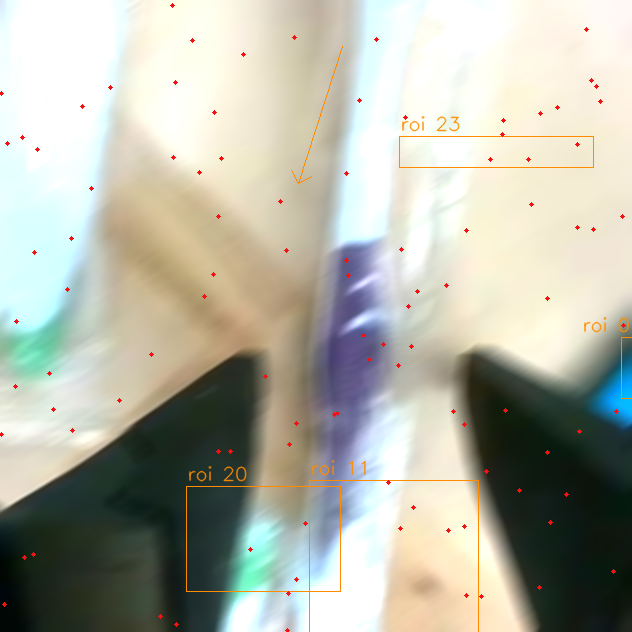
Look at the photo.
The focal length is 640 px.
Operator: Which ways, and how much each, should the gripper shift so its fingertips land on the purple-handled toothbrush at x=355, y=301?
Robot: 0.4 centimetres left; 2.0 centimetres up; 1.1 centimetres back
